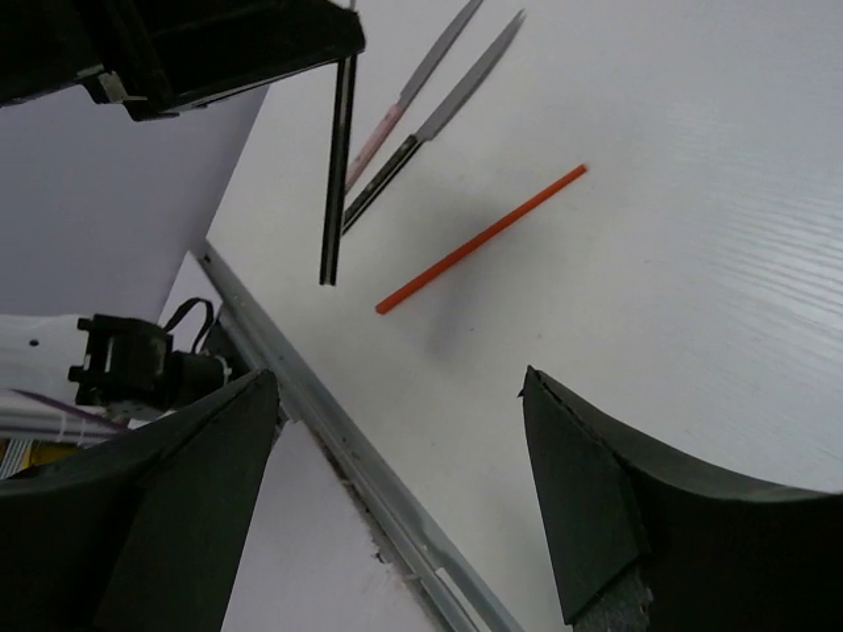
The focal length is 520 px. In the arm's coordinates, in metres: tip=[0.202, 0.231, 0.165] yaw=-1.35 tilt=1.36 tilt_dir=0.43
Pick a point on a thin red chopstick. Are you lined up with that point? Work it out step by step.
Thin red chopstick: at (510, 217)
Going straight down, the gripper lands at: (627, 442)
Error right in the image ≈ -0.054 m
Error up in the image ≈ 0.149 m
Image right, in the arm's axes = (cos(yaw), sin(yaw)) = (cos(-1.35), sin(-1.35)) = (0.219, -0.976)
Image up, in the arm's axes = (-sin(yaw), cos(yaw)) = (0.976, 0.219)
Move = error right × image right + error up × image up = -0.054 × (0.219, -0.976) + 0.149 × (0.976, 0.219) = (0.134, 0.085) m
Target = tip + move = (0.202, 0.231) + (0.134, 0.085) = (0.336, 0.316) m
Distance to move = √(0.134² + 0.085²) = 0.159 m
Lined up (within 0.02 m)? 0.159 ≥ 0.02, so no
